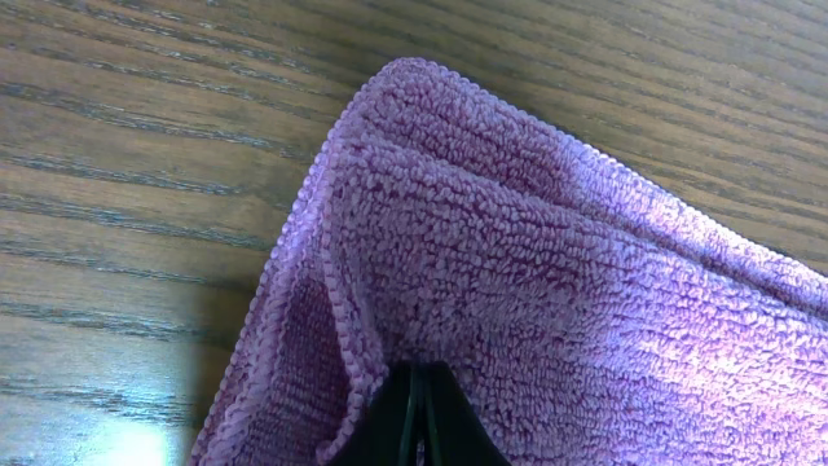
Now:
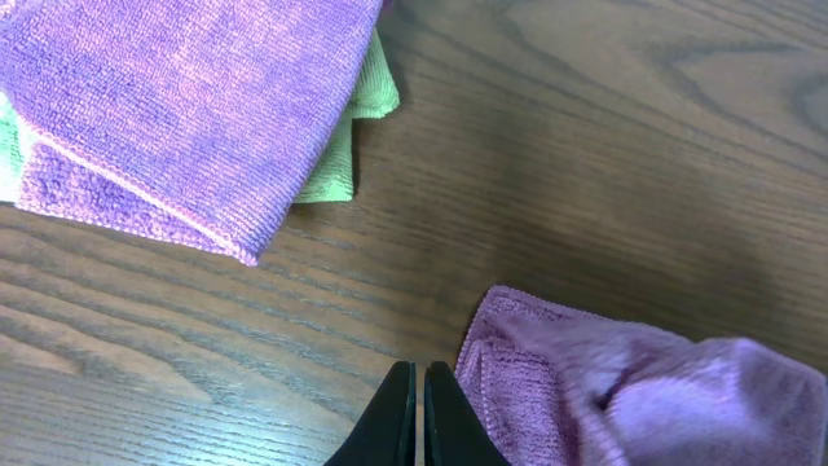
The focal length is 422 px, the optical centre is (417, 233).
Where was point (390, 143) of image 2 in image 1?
out of view
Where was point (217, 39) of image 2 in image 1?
out of view
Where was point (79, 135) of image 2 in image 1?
out of view
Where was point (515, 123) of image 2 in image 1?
out of view
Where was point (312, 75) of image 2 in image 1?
out of view
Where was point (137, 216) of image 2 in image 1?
out of view
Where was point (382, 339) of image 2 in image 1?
[139, 302]
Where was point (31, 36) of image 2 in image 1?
out of view
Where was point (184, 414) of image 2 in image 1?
out of view
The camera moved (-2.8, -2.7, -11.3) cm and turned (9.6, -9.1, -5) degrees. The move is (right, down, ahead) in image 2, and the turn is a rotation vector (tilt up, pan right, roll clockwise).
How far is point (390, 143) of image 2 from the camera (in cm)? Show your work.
In image 1: out of view, so can't triangulate
Estimated depth ≈ 22.7 cm
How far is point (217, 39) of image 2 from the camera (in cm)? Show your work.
In image 1: out of view, so can't triangulate
Estimated depth ≈ 15.3 cm
